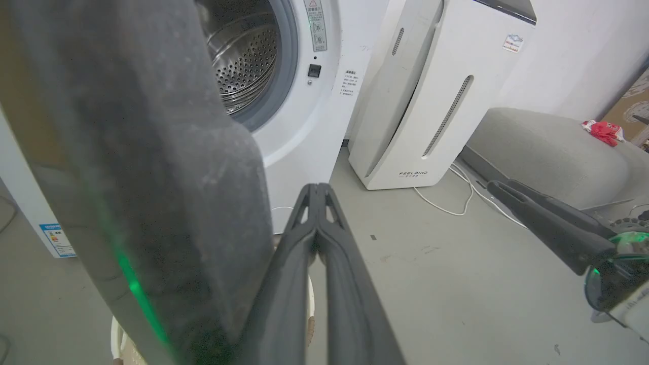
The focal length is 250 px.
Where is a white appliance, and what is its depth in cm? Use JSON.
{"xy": [460, 38], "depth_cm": 66.6}
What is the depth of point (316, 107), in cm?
50.3
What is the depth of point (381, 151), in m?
0.93
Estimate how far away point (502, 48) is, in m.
0.72
